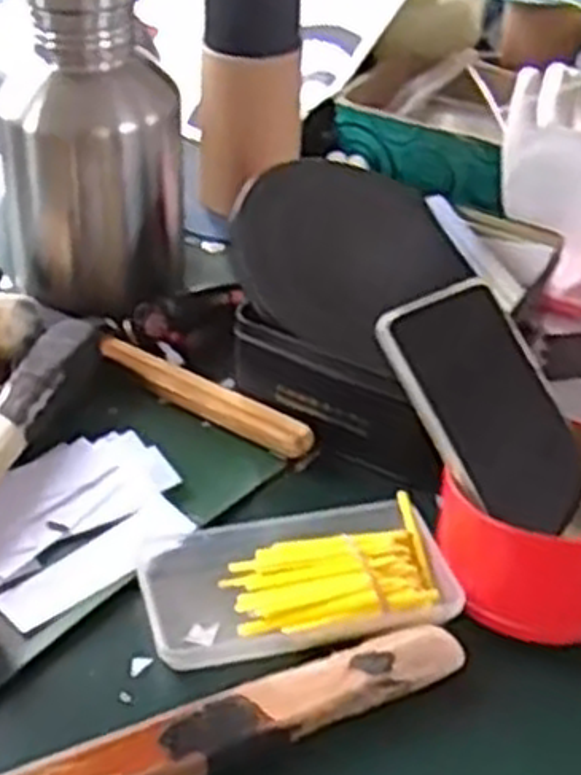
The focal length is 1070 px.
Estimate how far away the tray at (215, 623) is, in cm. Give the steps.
Opposite edges: (145, 609), (443, 556)
Real size ~ 15.3 cm
Apparent size = sqrt((443 - 145)**2 + (609 - 556)**2) = 303 px
Depth = focal length * real size / apparent size = 1070 * 15.3 / 303 = 54.0 cm
